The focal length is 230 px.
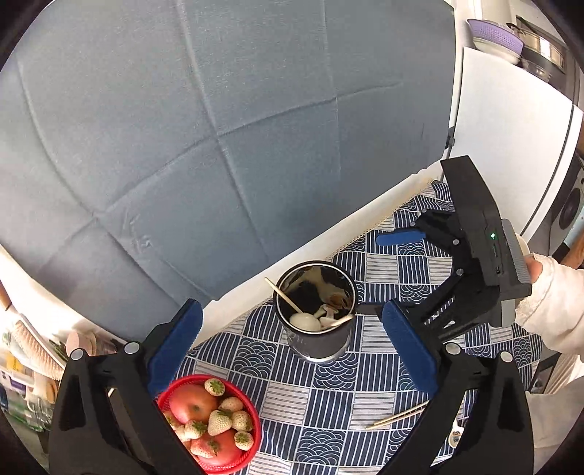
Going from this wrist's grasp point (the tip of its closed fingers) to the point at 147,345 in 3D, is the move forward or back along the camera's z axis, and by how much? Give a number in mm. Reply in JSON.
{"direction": "back", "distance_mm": 61}

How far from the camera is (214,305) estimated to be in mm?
448

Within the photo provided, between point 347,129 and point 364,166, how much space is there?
116 millimetres

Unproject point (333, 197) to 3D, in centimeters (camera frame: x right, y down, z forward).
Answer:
(8.9, -8.4, 46.4)

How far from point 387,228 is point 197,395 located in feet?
1.73

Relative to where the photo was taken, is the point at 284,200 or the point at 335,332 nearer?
the point at 335,332

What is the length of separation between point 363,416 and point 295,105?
1.631 ft

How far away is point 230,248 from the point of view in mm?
383

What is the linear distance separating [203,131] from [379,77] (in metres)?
0.34

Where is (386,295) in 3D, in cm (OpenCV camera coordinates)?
(19.0, 11.5, 41.0)

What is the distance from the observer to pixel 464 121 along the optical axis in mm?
588

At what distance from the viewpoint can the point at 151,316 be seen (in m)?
0.36

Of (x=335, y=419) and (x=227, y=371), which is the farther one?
(x=227, y=371)

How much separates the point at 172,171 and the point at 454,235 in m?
0.33

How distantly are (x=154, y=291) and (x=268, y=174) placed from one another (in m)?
0.28

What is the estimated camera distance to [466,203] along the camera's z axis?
4.20 inches

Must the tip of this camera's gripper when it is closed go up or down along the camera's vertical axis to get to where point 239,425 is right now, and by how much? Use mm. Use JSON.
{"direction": "down", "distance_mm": 233}

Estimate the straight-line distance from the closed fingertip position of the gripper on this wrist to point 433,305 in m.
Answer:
0.12

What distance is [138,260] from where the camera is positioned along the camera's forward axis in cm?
28.7

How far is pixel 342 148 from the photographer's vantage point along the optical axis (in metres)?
0.39

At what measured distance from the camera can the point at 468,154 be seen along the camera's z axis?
2.153ft

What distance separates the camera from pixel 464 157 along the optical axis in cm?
13.3

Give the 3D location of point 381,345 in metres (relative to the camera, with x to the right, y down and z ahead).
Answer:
(0.162, 0.194, 0.347)

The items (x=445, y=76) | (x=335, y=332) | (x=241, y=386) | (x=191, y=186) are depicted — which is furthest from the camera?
(x=445, y=76)

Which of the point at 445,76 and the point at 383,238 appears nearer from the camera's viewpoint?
the point at 383,238

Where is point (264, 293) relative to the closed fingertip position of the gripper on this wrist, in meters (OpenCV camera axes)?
(-0.055, 0.082, 0.326)

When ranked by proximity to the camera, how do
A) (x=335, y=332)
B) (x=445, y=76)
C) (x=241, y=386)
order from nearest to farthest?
(x=335, y=332)
(x=241, y=386)
(x=445, y=76)
